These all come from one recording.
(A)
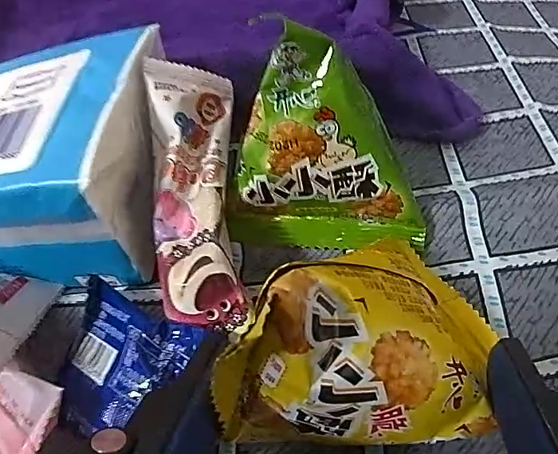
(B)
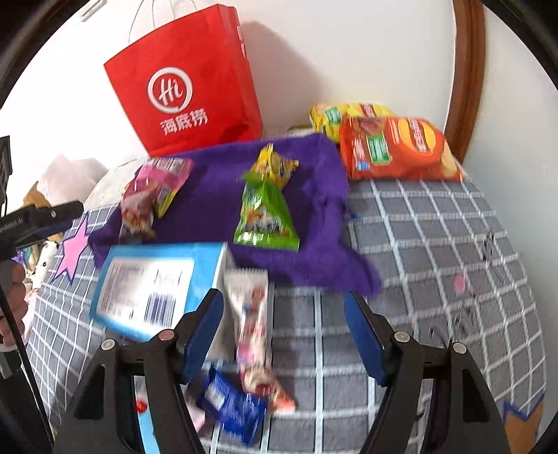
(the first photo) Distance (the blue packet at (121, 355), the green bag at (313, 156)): 0.082 m
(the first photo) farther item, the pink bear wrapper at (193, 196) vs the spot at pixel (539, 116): The spot at pixel (539, 116)
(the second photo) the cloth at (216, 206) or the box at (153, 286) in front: The box
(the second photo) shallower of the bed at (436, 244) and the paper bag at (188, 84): The bed
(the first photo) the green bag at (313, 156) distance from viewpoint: 0.143 m
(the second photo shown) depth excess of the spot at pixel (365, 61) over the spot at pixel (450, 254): 0.108 m
